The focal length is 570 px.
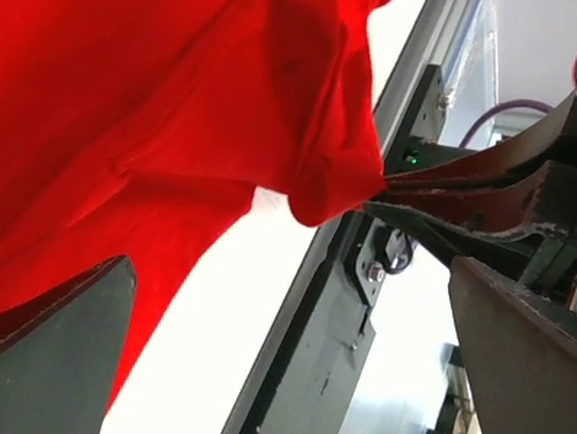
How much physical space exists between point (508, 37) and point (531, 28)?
29 millimetres

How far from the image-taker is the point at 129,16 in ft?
0.577

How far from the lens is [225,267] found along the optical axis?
0.259 metres

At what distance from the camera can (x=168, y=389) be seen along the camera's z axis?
24.1 cm

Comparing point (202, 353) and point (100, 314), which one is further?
point (202, 353)

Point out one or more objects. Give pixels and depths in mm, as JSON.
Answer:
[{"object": "red cloth", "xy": [45, 35], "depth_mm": 152}]

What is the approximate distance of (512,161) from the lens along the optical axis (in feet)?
0.651

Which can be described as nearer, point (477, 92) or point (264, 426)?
point (264, 426)

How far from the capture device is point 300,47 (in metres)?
0.237

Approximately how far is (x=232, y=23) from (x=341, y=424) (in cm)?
33.0

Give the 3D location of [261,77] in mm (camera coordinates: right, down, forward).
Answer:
(-11, -57, 230)

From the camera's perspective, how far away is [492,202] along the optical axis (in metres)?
0.197

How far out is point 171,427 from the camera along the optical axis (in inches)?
9.79

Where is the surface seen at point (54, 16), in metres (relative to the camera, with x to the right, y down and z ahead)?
(-0.064, -0.054, 0.153)

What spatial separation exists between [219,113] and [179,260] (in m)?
0.058

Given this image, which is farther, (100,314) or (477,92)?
(477,92)

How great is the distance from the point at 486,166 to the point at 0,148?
162mm

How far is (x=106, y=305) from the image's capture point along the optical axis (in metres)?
0.128
